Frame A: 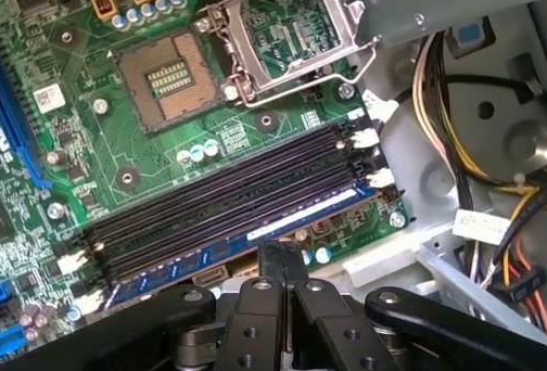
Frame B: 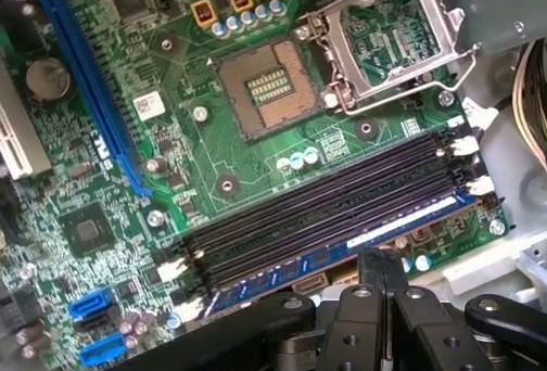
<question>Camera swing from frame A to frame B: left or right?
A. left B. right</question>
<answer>A</answer>
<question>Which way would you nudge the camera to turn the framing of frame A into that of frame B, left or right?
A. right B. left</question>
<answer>B</answer>
